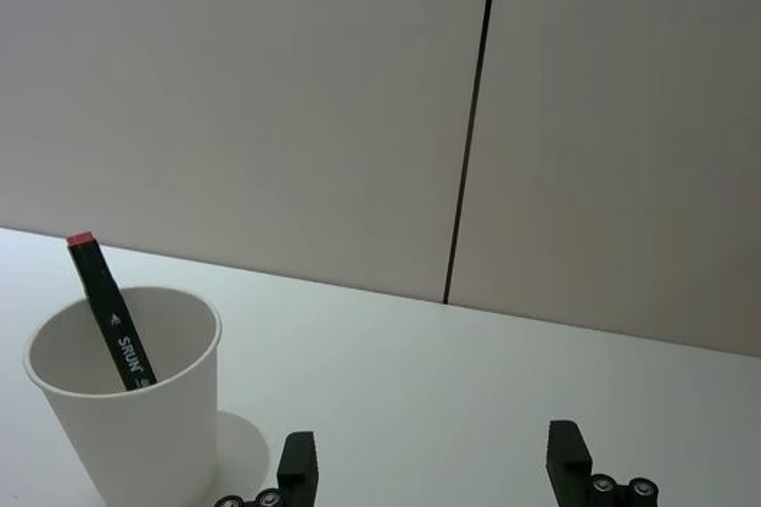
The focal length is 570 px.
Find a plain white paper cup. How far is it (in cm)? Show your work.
Position in the image: (142, 441)
Edge pixels: (71, 441), (216, 353)
Size in pixels = sqrt((216 - 71)^2 + (441 - 353)^2) = 170 px
Physical size ≈ 7.8 cm
Distance from the camera = focal length * physical size / size in pixels = 570 * 7.8 / 170 = 26.2 cm
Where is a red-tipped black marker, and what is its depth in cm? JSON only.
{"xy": [108, 305], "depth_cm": 29.9}
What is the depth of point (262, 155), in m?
0.482
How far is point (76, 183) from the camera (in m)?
0.522
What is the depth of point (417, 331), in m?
0.501
